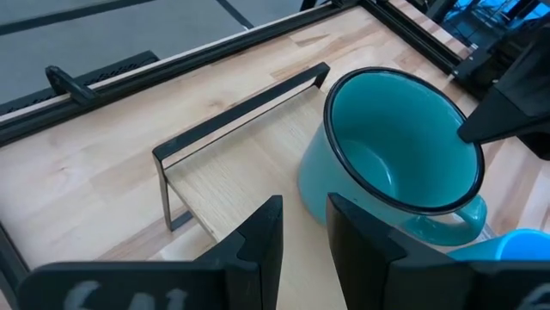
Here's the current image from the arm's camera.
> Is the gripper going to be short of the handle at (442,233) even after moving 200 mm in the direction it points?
no
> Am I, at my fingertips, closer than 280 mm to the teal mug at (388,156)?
yes
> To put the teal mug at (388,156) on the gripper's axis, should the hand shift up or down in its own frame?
down
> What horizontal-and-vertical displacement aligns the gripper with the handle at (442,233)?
106 mm to the right, 62 mm down
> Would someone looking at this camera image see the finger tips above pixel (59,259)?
yes
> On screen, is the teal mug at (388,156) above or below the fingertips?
above
